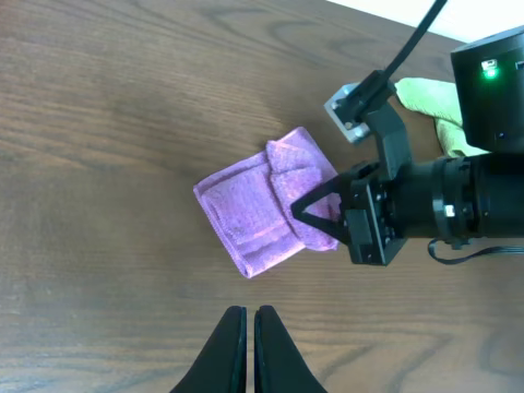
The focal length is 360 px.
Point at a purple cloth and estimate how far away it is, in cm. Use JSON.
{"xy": [249, 192], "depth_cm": 38.2}
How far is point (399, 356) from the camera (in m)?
0.38
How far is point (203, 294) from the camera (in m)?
0.33
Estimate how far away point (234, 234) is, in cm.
36.1
